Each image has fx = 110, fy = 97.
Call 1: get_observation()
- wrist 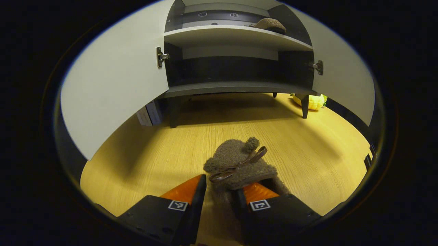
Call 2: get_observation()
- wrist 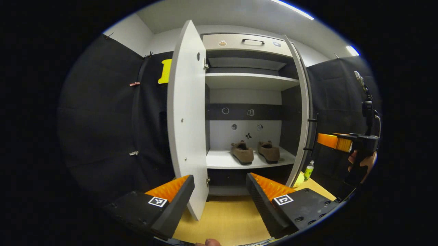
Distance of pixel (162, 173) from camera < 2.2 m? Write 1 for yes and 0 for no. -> 1
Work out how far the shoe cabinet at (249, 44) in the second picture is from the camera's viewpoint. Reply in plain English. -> Measured from the camera, the shoe cabinet at (249, 44) in the second picture is 0.386 m away.
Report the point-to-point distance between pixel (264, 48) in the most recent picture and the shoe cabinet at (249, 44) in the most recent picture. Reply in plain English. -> The estimated distance from the shoe cabinet at (249, 44) in the most recent picture to pixel (264, 48) in the most recent picture is 0.073 m.
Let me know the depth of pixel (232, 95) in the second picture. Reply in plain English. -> Pixel (232, 95) in the second picture appears at a camera distance of 0.688 m.
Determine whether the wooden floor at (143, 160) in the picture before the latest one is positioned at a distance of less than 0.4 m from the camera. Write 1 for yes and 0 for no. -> 1
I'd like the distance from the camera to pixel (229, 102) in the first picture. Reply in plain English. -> The image puts pixel (229, 102) in the first picture at a depth of 0.461 m.
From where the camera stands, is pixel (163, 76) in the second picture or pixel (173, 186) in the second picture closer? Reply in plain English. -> Of pixel (163, 76) in the second picture and pixel (173, 186) in the second picture, the one in front from the camera's view is pixel (173, 186) in the second picture.
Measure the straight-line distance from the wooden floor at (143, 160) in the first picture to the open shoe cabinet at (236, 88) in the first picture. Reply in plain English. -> The straight-line distance between the wooden floor at (143, 160) in the first picture and the open shoe cabinet at (236, 88) in the first picture is 0.294 m.
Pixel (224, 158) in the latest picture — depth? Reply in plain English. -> The range from the camera to pixel (224, 158) in the latest picture is 0.557 m.
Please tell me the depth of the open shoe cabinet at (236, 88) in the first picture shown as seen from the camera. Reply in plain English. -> The open shoe cabinet at (236, 88) in the first picture shown appears at a camera distance of 0.243 m.
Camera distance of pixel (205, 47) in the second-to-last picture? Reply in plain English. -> The range from the camera to pixel (205, 47) in the second-to-last picture is 0.379 m.
